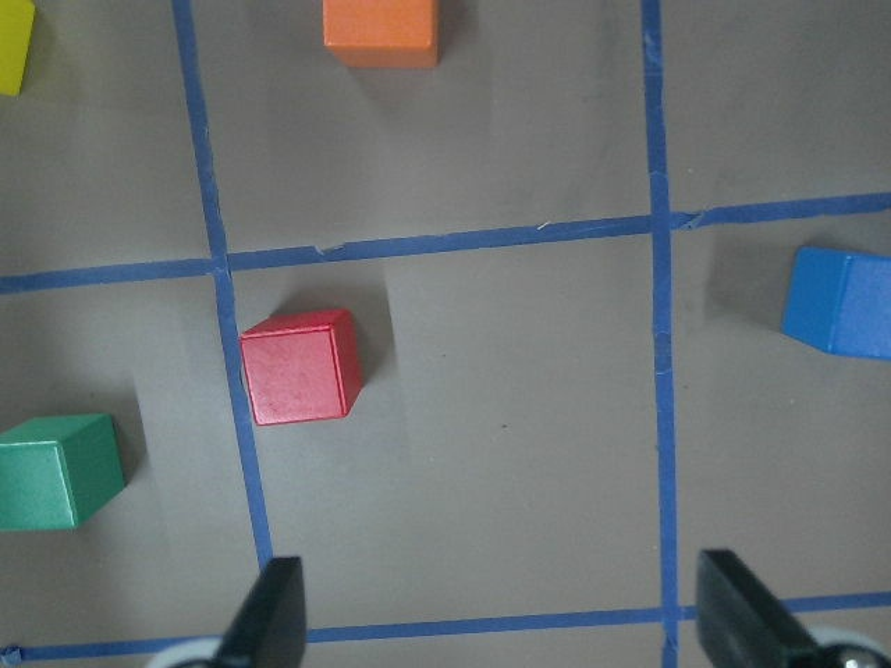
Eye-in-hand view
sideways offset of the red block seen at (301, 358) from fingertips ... Left: 0.086 m
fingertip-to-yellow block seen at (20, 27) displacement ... Left: 0.234 m, then up: 0.196 m, then forward: 0.194 m
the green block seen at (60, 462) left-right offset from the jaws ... Left: 0.215 m
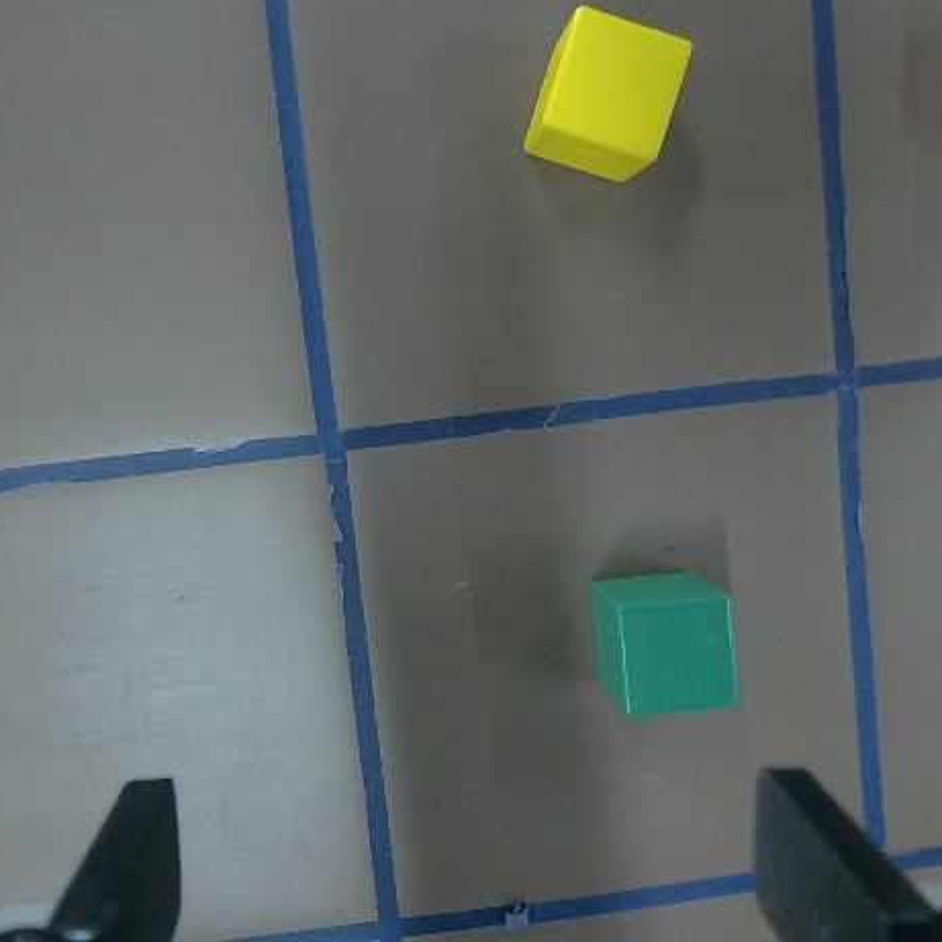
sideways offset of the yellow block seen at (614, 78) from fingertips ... Right: 0.077 m
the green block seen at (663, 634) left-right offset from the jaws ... Right: 0.102 m
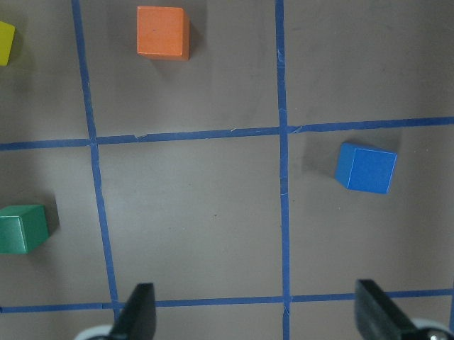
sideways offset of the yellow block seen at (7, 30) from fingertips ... Left: 0.275 m
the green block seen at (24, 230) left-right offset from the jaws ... Left: 0.263 m
